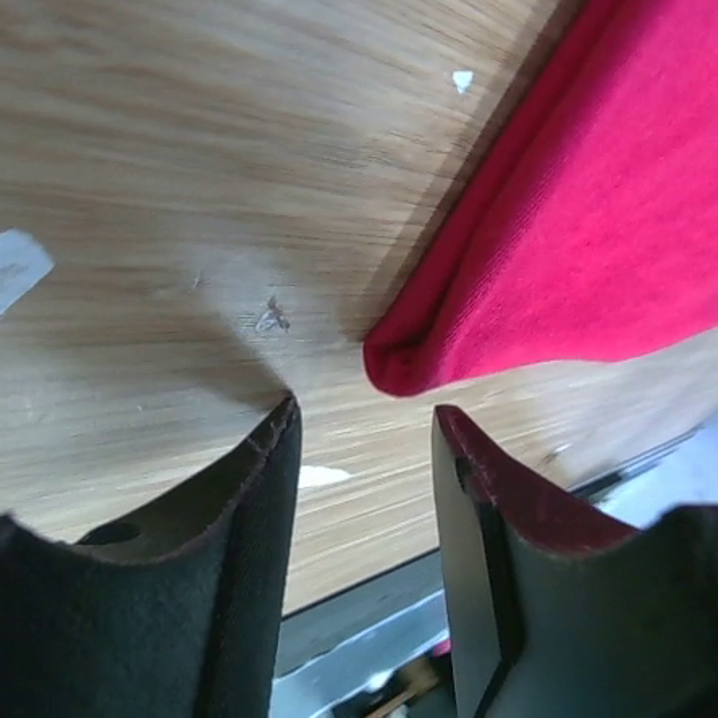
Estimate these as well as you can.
So how far away from us is the cloth near [707, 126] in this picture? Roughly is fine. Write numbers in words.

thirteen centimetres

Should the TCP slide left or right to align with the cloth near [707, 126]?

right

